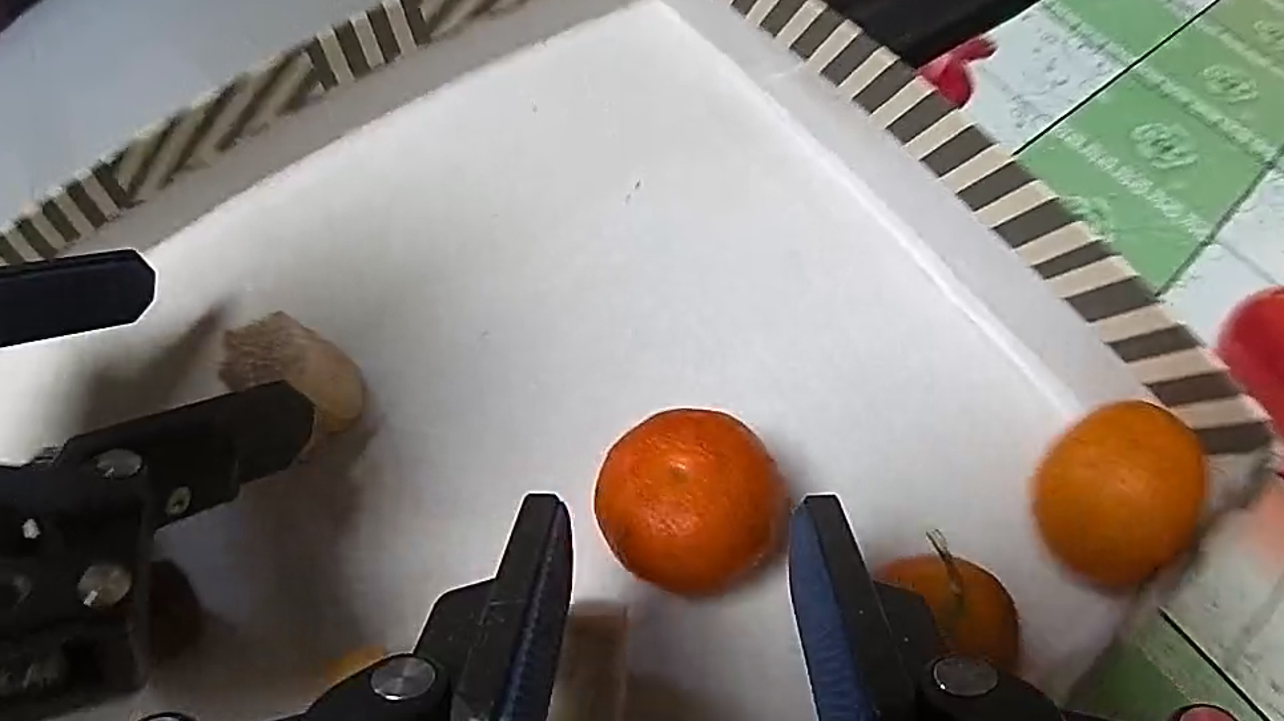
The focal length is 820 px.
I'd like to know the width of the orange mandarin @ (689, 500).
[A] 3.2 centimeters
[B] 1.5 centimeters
A
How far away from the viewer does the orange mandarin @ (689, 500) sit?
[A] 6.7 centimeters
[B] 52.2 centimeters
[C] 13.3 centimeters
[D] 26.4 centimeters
C
